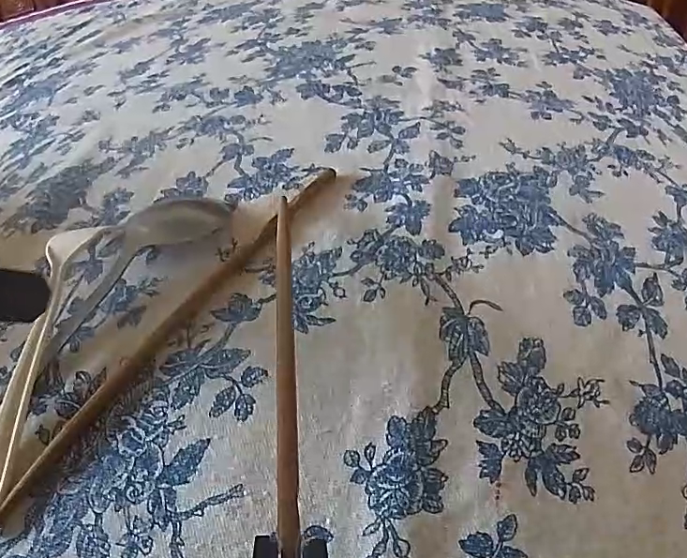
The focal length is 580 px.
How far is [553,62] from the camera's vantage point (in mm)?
384

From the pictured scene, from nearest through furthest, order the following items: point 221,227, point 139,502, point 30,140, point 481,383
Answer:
point 139,502, point 481,383, point 221,227, point 30,140

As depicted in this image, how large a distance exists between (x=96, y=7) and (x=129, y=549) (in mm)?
700

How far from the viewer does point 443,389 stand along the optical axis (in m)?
0.180

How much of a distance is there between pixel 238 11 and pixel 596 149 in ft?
1.195

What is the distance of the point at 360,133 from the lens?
304 mm

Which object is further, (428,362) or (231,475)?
(428,362)

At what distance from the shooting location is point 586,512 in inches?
5.75

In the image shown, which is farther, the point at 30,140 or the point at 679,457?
the point at 30,140

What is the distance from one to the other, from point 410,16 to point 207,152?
0.259 m

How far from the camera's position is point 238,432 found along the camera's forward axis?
0.565 feet

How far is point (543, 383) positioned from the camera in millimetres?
180

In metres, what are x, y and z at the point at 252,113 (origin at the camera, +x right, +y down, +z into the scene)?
(-0.051, -0.099, 0.331)

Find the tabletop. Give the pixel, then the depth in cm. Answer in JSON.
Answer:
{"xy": [620, 269], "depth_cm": 22.0}

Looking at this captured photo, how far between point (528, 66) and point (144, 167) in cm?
26.3

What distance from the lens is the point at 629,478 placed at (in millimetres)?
153

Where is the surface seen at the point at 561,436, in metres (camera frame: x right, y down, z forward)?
(0.069, 0.046, 0.165)

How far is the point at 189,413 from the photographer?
0.586 ft
